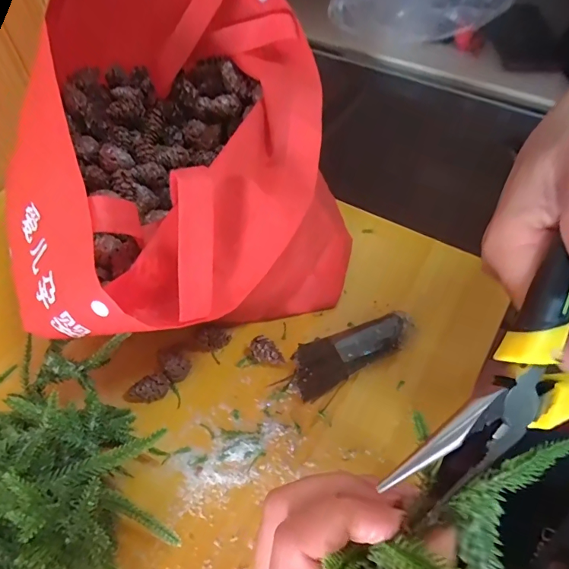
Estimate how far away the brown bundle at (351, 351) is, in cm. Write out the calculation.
Endpoints: (295, 384), (405, 316)
Actual span ≈ 12.0 cm
Span in pixels = √((405 − 295)² + (384 − 316)²) = 129 px
Focal length ≈ 430 px
Depth = focal length × actual span / span in pixels = 430 × 12.0 / 129 = 40.0 cm
